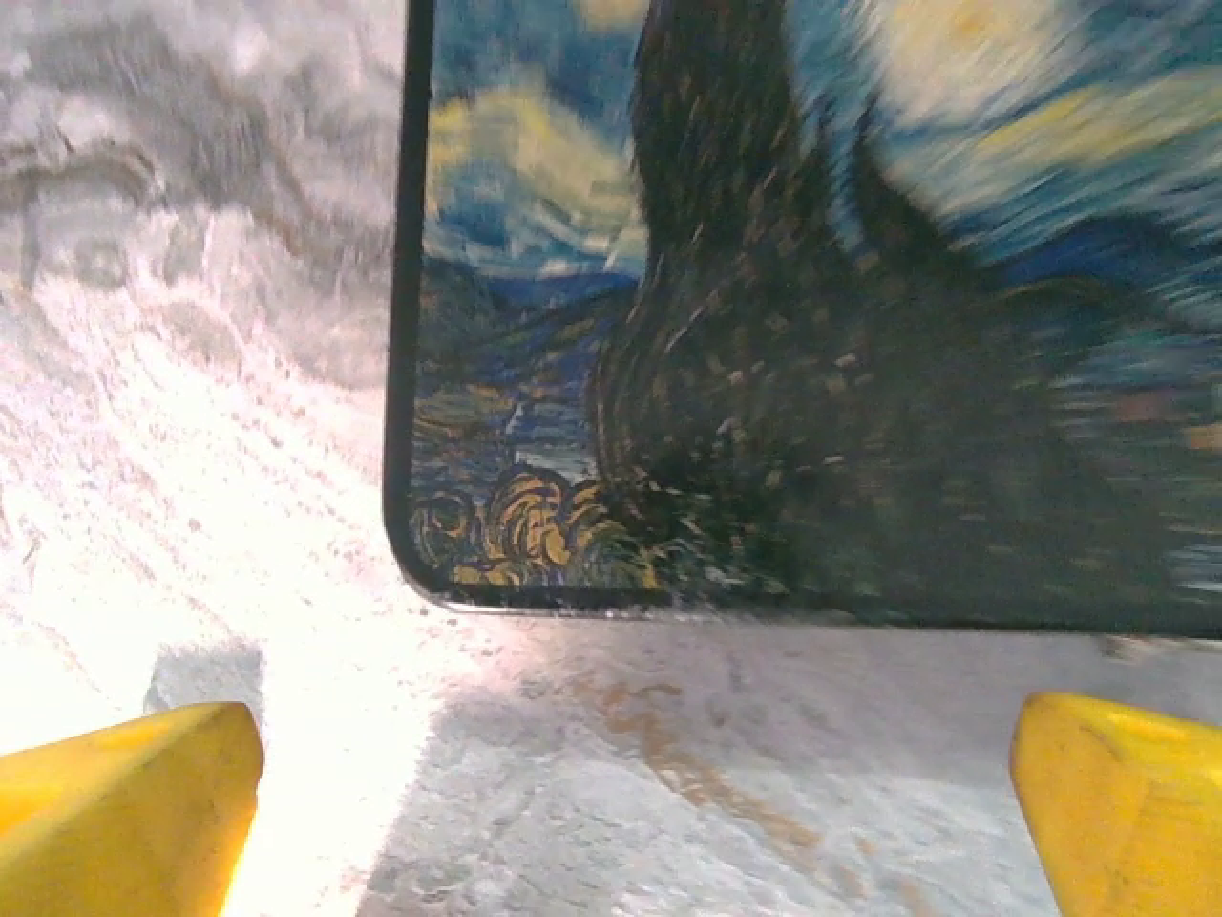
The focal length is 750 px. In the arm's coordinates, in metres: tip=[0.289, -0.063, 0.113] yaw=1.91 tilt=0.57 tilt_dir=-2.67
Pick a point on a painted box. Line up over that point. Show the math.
Painted box: at (802, 287)
Where the gripper would land: (664, 643)
Offset right in the picture ≈ 0.025 m
Offset up in the picture ≈ 0.062 m
Picture right, in the arm's axes = (cos(yaw), sin(yaw)) = (cos(1.91), sin(1.91)) = (-0.333, 0.943)
Picture up, in the arm's axes = (-sin(yaw), cos(yaw)) = (-0.943, -0.333)
Move = offset right · picture right + offset up · picture up = 0.025 · (-0.333, 0.943) + 0.062 · (-0.943, -0.333) = (-0.067, 0.003) m
Goal = tip + move = (0.289, -0.063) + (-0.067, 0.003) = (0.222, -0.060) m
Distance to move = √((-0.067)² + 0.003²) = 0.067 m
Already lined up (within 0.02 m)? 0.067 ≥ 0.02, so no
